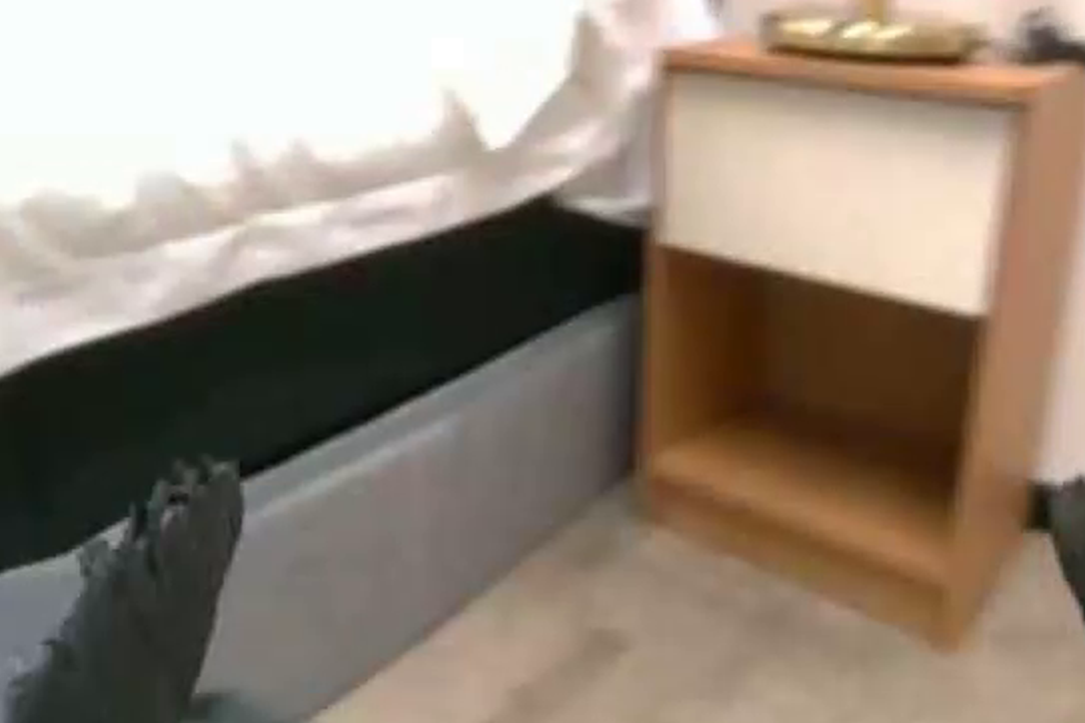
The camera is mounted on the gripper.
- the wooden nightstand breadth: 0.48 m
